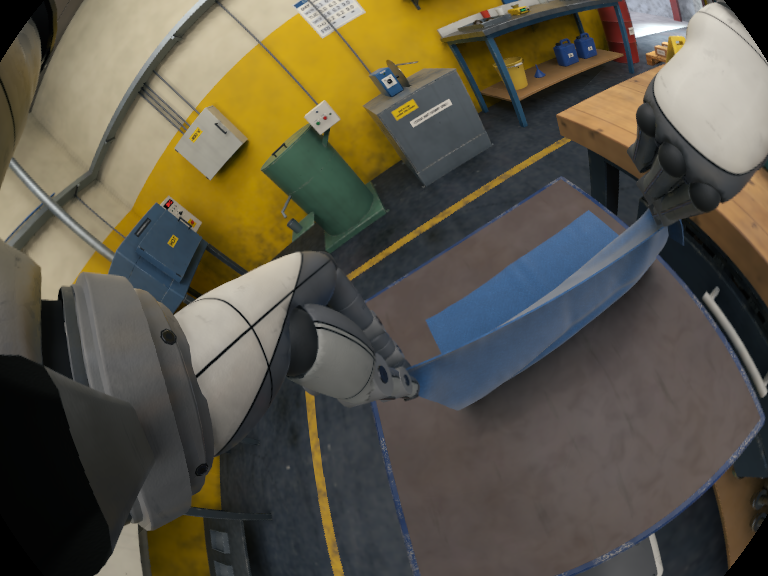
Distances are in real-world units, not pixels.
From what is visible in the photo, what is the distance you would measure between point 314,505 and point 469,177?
2.309 meters

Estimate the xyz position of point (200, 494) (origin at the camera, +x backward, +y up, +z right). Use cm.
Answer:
(-131.3, -163.0, -144.9)

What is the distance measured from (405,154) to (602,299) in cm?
183.7

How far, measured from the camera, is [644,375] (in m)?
0.175

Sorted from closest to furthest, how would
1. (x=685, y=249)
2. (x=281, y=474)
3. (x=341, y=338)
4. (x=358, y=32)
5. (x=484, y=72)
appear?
(x=341, y=338) → (x=685, y=249) → (x=281, y=474) → (x=358, y=32) → (x=484, y=72)

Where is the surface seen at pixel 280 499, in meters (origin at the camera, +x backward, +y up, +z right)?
(-1.194, -1.289, -0.631)

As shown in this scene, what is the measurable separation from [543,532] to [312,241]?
267.2 centimetres

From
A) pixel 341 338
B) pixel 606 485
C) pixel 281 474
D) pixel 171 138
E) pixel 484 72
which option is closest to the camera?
pixel 341 338

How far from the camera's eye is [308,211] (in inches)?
80.24

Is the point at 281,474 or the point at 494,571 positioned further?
the point at 281,474

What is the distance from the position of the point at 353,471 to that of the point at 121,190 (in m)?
3.419

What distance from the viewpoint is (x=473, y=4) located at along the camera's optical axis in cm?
137.3

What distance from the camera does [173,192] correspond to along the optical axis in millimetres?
2063

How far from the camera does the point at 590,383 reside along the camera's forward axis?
212 millimetres

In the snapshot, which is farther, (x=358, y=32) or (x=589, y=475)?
(x=358, y=32)

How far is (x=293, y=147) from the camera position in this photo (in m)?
1.593

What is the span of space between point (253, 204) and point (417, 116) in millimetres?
1831

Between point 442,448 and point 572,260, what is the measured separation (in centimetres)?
28.6

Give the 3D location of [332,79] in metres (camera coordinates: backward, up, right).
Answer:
(-1.799, 1.797, -0.444)

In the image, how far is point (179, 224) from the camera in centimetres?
169.8

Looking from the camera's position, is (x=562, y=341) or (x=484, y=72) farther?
(x=484, y=72)

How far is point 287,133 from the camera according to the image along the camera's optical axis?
2.055 m

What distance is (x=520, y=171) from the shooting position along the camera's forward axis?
1512 mm
